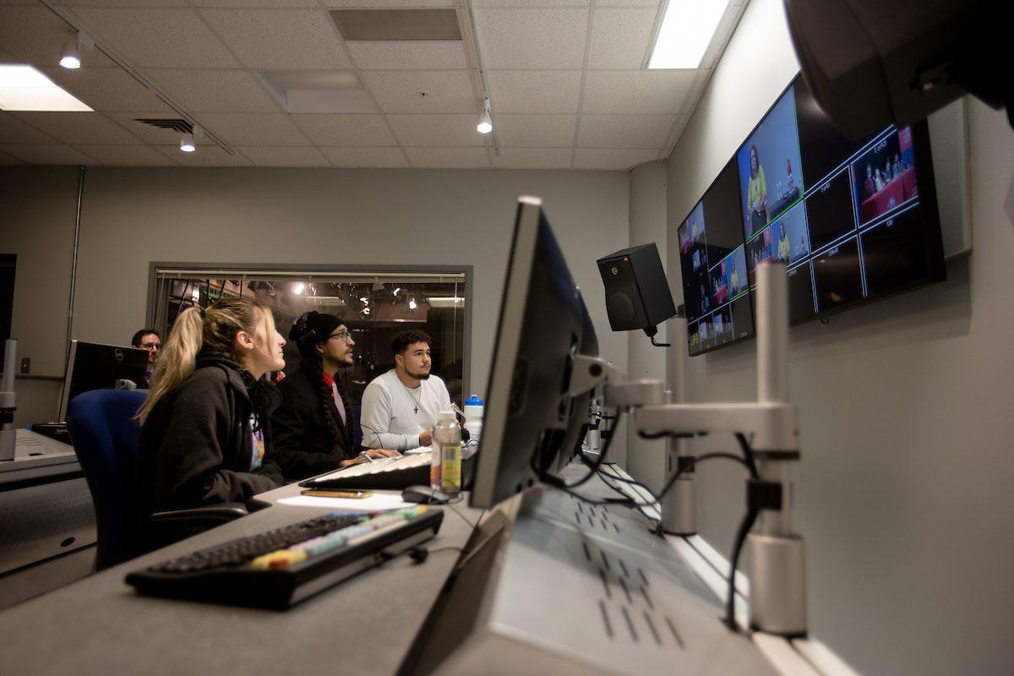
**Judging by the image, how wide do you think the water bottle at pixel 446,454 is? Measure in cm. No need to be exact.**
roughly 6 cm

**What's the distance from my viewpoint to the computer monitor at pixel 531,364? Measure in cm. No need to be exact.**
roughly 80 cm

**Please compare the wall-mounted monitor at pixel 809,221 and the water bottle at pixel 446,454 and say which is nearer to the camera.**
the water bottle

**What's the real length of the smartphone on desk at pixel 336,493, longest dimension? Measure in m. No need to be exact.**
roughly 0.16 m

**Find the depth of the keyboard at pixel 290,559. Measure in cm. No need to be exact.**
roughly 85 cm

